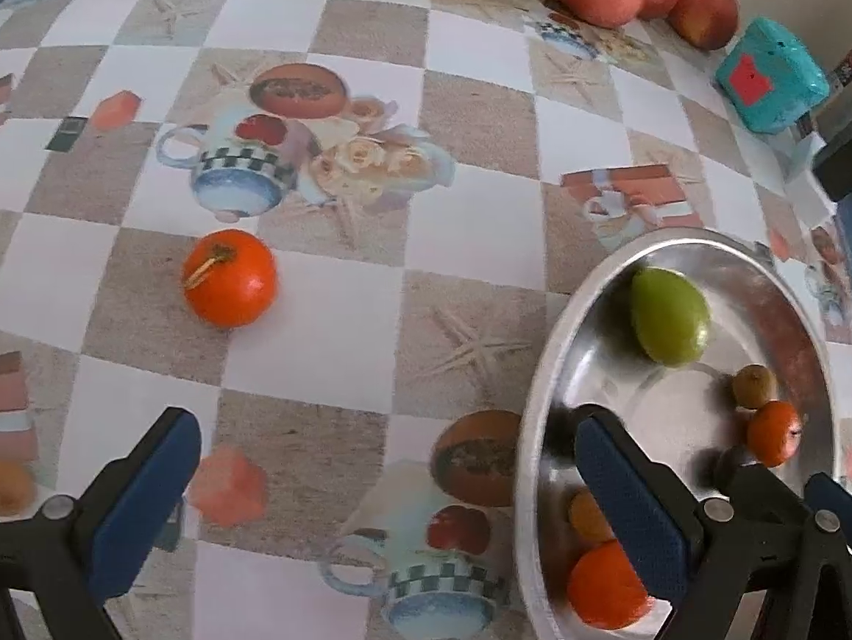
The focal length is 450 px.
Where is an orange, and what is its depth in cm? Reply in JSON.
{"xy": [230, 274], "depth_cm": 15.2}
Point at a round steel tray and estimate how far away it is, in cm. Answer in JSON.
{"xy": [680, 413], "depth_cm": 18.6}
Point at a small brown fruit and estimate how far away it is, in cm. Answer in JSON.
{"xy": [753, 387], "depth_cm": 17.5}
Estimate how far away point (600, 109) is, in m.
0.25
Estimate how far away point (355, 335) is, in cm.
18.2
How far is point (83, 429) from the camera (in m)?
0.15
